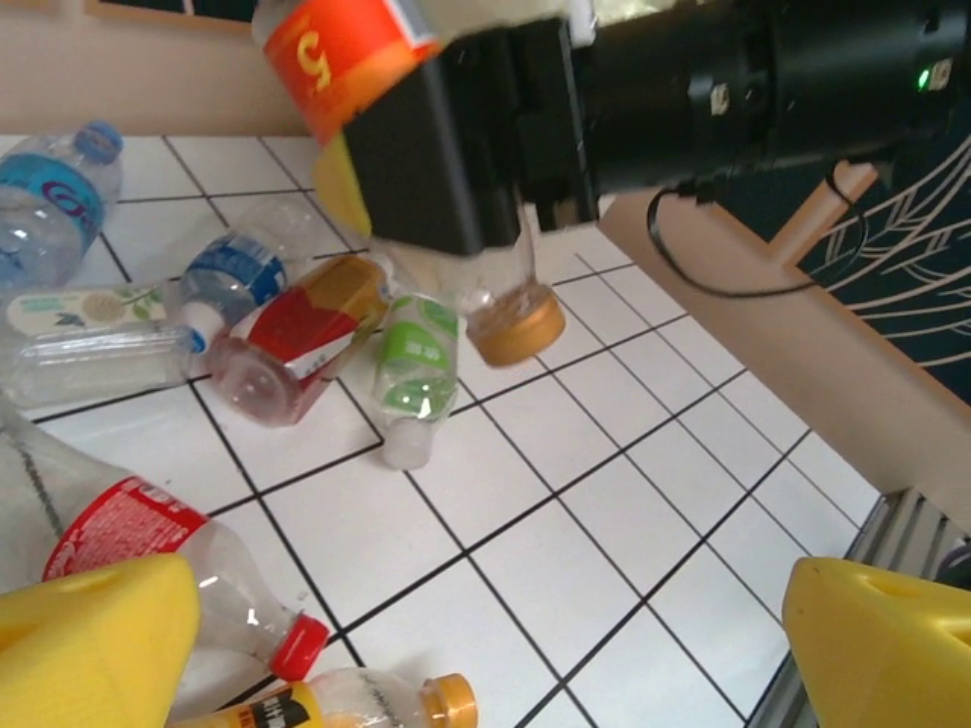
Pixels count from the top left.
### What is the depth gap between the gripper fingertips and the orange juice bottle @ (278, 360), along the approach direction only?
~10.4 inches.

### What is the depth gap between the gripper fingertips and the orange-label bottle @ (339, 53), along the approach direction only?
~6.0 inches.

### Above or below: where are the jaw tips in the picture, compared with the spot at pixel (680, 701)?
Above.

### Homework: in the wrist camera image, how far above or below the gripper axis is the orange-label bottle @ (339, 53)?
Up by 3.1 inches.

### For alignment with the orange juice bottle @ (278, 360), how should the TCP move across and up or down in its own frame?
Left by 5.1 inches / down by 3.5 inches.

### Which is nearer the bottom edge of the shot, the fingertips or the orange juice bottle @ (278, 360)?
The fingertips.

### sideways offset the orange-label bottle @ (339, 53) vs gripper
Left by 2.0 inches.

